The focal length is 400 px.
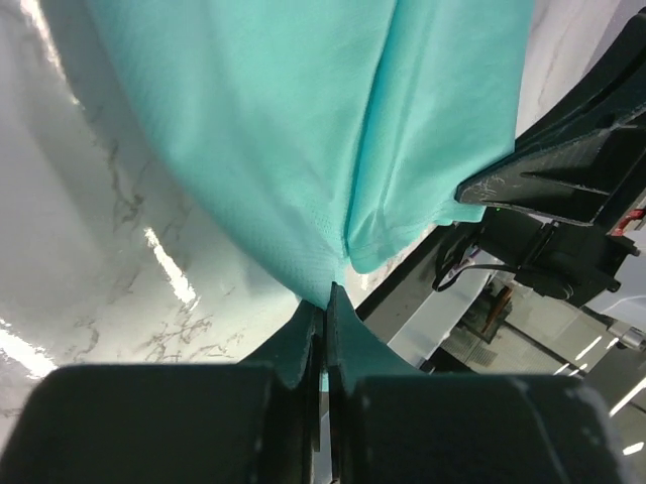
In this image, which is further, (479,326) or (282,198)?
(479,326)

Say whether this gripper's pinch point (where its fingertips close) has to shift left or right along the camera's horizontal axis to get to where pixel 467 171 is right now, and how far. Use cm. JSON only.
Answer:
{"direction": "right", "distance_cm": 8.1}

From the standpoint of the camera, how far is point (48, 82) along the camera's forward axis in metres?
0.080

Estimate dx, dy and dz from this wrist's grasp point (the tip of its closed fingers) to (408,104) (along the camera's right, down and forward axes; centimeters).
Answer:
(3.6, -8.0, 2.3)

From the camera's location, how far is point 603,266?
1.271 ft

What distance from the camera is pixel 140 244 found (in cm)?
11.9

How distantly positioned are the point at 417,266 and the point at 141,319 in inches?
11.53

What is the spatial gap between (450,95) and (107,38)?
15.6cm

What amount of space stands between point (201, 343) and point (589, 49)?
0.577 meters

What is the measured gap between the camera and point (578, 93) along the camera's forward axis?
21.0cm

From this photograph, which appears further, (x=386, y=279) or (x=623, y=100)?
(x=386, y=279)

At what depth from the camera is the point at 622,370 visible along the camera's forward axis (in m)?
0.915

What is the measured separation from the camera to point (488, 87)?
0.650 feet

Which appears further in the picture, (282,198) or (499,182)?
(499,182)

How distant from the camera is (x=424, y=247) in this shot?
14.87 inches

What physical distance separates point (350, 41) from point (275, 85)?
3.2 centimetres

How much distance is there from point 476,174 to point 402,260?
12.6cm

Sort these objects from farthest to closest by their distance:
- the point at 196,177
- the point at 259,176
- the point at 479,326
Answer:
1. the point at 479,326
2. the point at 259,176
3. the point at 196,177

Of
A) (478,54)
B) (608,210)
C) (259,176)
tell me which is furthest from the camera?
(608,210)

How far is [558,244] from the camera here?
408 mm

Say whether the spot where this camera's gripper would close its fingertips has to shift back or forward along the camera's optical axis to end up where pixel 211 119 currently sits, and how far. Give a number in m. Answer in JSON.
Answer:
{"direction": "back", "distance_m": 0.038}

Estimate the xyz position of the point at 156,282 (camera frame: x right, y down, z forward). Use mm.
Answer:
(-58, 13, 133)

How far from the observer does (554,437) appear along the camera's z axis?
0.099ft

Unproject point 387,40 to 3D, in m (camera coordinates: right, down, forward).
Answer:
(0.022, -0.076, 0.147)

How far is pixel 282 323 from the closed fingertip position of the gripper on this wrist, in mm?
85

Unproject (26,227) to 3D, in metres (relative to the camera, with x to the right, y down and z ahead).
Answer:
(-0.070, -0.004, 0.091)

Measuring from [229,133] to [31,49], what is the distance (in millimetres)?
52
